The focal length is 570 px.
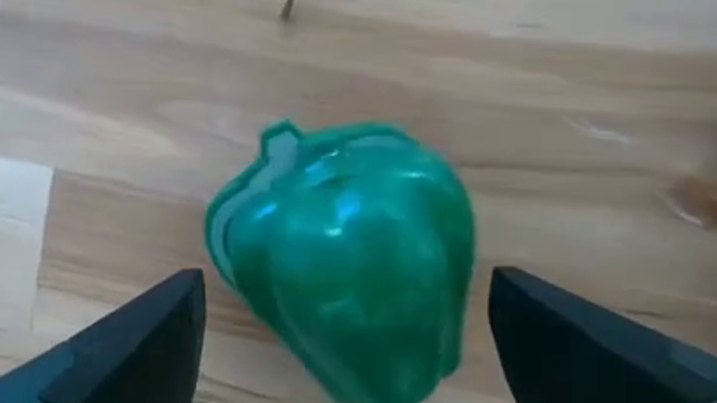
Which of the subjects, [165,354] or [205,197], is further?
[205,197]

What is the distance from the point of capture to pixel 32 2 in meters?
0.133

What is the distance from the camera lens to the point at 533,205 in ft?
0.446

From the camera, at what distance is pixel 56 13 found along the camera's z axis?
0.133 m

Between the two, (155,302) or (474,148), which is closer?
(155,302)

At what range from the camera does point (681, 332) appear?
0.453 ft

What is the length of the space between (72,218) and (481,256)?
3.99 inches

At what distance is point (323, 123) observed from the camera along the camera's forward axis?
13.5 centimetres

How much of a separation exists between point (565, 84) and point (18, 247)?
140 millimetres

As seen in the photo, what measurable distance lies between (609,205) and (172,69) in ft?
0.350

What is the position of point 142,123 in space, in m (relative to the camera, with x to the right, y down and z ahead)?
(-0.053, -0.019, 0.135)

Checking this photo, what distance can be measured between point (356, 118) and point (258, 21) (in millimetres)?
33

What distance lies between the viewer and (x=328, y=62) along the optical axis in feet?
0.437

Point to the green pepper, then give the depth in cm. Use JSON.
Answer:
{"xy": [346, 258], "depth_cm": 9.3}

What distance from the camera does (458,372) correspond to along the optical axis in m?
0.140

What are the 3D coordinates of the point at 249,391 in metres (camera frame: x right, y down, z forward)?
(-0.028, 0.048, 0.141)

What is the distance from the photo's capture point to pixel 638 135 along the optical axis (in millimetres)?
134
